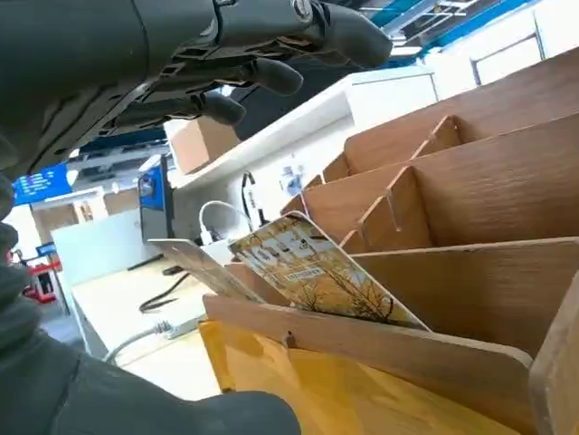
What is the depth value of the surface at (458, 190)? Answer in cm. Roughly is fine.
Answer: about 19 centimeters
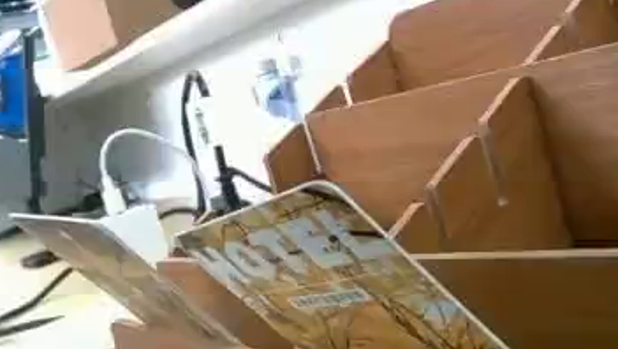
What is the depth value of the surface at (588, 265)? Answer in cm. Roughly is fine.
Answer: about 13 centimeters
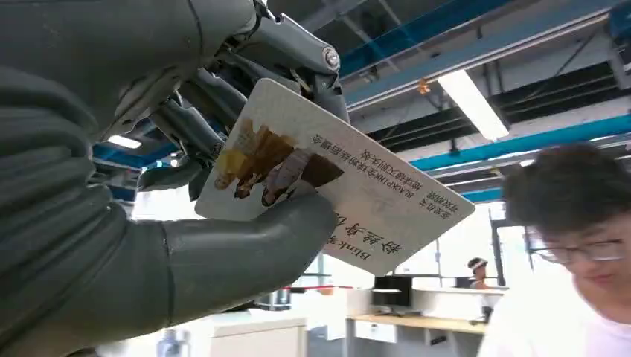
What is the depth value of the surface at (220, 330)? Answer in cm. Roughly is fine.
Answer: about 48 centimeters
